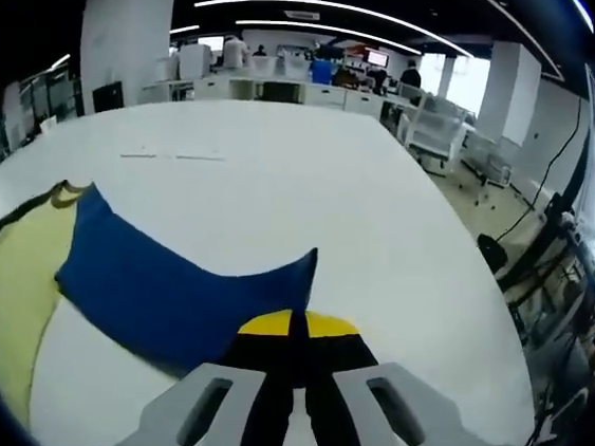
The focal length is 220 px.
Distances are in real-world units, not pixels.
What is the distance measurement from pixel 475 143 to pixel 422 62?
4.125m

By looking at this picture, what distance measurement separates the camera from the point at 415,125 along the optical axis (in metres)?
1.593

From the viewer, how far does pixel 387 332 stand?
0.581 ft

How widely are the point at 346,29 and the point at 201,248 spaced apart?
6.794m

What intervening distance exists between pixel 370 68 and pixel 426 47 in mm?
2293

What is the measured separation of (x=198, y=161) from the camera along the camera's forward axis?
386 millimetres

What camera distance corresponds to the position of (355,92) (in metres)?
1.868

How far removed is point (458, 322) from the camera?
180 mm

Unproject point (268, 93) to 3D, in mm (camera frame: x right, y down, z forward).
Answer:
(-406, -1805, 2737)

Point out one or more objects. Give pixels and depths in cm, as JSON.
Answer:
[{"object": "blue sleeve", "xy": [167, 277], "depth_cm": 18.9}, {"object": "table", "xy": [368, 203], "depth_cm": 33.5}]

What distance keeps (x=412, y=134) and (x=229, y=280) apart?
77.11 inches

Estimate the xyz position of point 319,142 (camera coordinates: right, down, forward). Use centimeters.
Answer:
(5.4, -19.6, 51.7)

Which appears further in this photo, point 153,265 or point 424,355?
point 153,265

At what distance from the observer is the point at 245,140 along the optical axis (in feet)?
1.581

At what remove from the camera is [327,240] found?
0.863 ft

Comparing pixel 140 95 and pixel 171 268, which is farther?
pixel 140 95

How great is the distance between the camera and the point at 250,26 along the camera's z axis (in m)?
4.474

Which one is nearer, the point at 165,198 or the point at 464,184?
the point at 165,198
